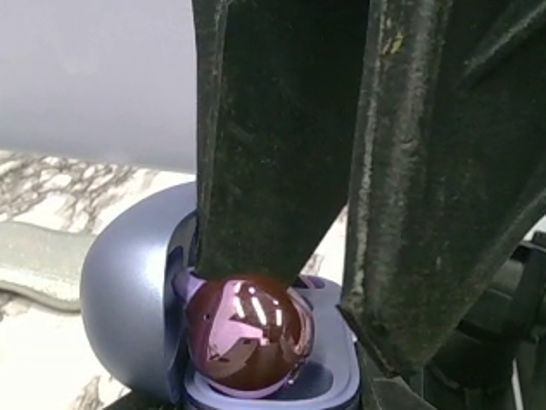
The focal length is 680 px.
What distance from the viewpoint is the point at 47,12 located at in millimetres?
738

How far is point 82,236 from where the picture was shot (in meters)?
0.628

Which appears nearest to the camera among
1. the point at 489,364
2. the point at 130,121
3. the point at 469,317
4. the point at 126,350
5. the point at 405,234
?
the point at 405,234

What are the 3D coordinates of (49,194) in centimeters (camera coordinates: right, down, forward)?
(-22.8, -0.9, 70.9)

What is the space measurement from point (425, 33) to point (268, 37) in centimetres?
3.9

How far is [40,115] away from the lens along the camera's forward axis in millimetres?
808

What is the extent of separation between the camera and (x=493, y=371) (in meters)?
0.487

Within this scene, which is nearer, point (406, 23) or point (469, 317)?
point (406, 23)

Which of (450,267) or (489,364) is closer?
(450,267)

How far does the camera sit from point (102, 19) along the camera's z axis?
0.733 meters

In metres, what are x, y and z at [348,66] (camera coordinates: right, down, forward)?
(0.014, -0.025, 0.124)

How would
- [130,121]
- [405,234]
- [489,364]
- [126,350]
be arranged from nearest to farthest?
[405,234] → [126,350] → [489,364] → [130,121]

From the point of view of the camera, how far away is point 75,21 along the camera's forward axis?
2.424 feet

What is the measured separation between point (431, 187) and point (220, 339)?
0.042m

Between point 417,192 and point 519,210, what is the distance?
0.021 m

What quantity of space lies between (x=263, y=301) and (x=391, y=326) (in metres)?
0.029

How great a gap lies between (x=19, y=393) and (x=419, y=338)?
47.5cm

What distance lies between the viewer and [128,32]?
28.95 inches

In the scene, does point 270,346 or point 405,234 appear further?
point 270,346

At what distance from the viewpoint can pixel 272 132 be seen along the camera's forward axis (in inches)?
4.50

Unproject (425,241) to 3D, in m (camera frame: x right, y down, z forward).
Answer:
(0.019, 0.004, 0.081)

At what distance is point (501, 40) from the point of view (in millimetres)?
84

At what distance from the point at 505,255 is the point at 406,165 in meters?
0.023
